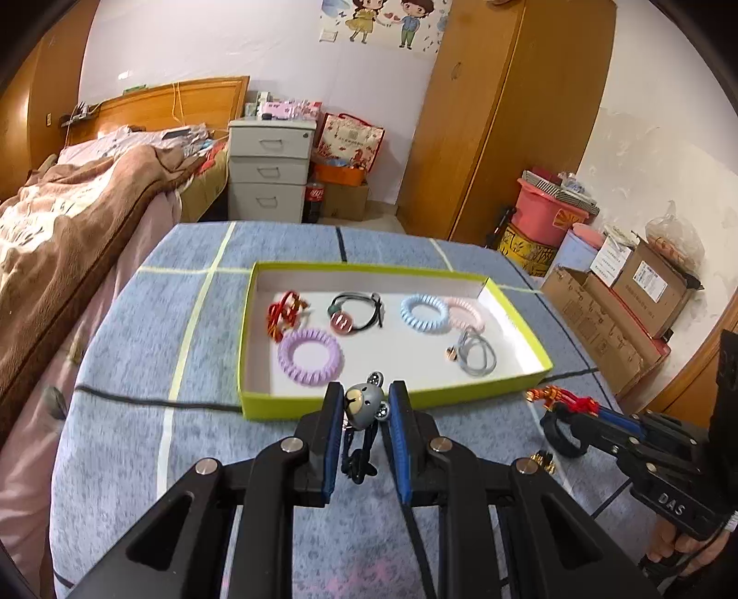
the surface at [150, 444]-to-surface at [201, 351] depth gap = 69 mm
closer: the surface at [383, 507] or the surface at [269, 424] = the surface at [383, 507]
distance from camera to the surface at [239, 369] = 166 mm
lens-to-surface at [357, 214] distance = 1629 mm
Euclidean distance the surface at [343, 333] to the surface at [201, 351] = 125 mm
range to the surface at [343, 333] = 251 mm
